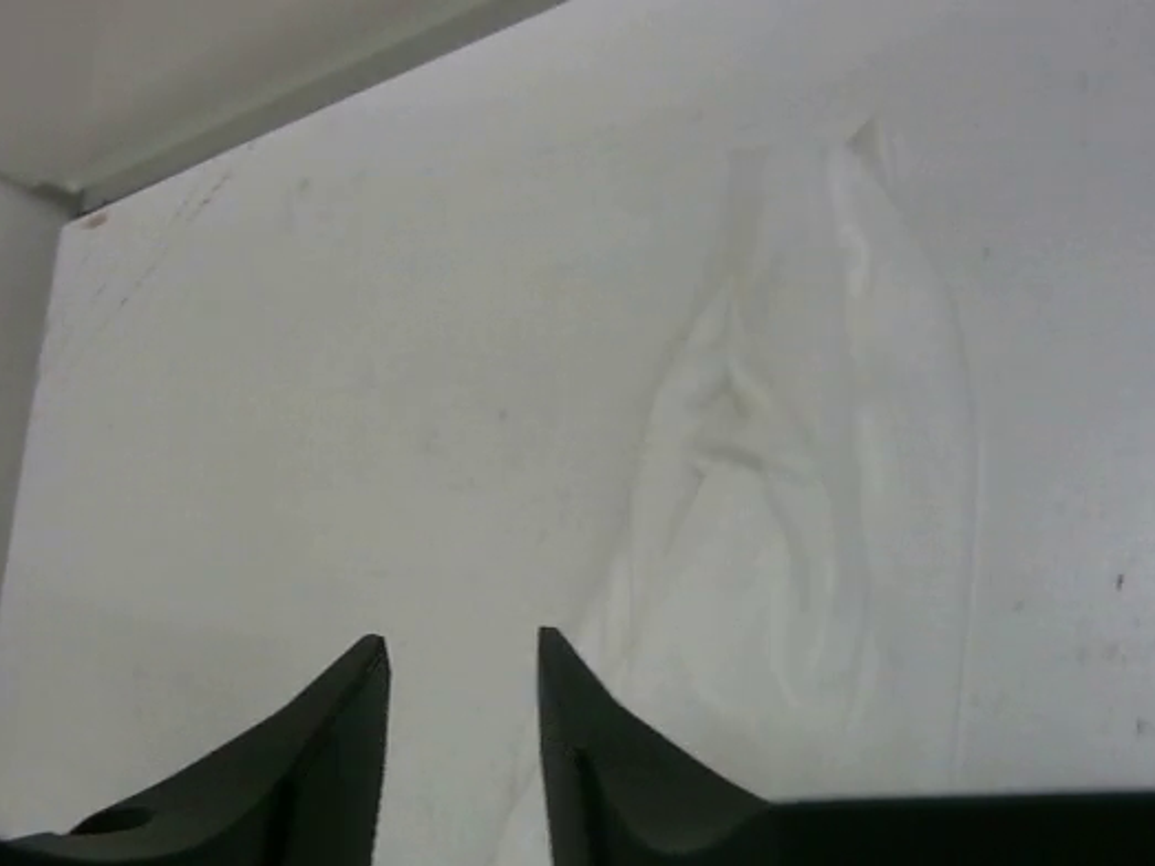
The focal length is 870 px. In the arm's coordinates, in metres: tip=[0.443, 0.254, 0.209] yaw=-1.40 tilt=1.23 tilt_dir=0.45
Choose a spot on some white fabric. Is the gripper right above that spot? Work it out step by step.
White fabric: at (778, 613)
Where the gripper would land: (810, 705)
Error right in the picture ≈ -0.008 m
Error up in the picture ≈ 0.032 m
Picture right, in the arm's axes = (cos(yaw), sin(yaw)) = (cos(-1.40), sin(-1.40)) = (0.170, -0.985)
Picture up, in the arm's axes = (-sin(yaw), cos(yaw)) = (0.985, 0.170)
Move = error right · picture right + error up · picture up = -0.008 · (0.170, -0.985) + 0.032 · (0.985, 0.170) = (0.030, 0.013) m
New position = tip + move = (0.443, 0.254) + (0.030, 0.013) = (0.473, 0.267) m
Distance to move = √(0.030² + 0.013²) = 0.033 m
Lined up (within 0.02 m)? 0.033 ≥ 0.02, so no
